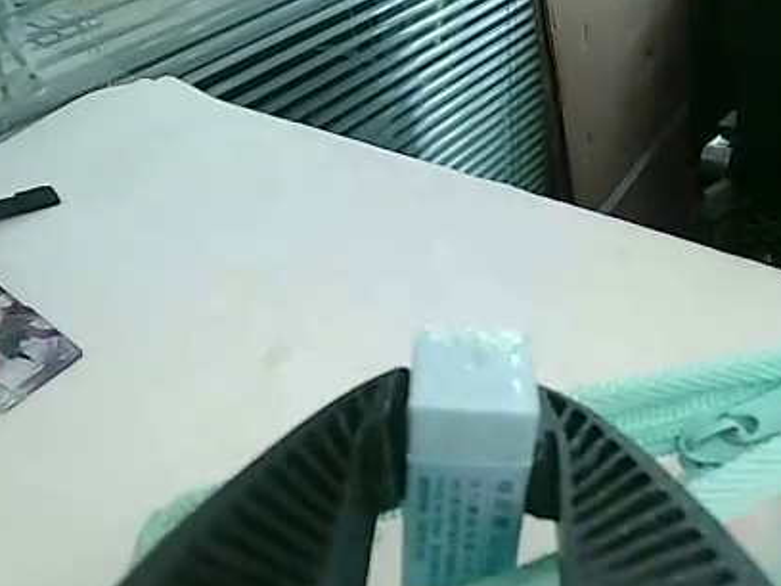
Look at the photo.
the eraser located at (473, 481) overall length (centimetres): 3.9
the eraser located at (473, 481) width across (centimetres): 1.7
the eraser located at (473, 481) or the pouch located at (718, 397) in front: eraser
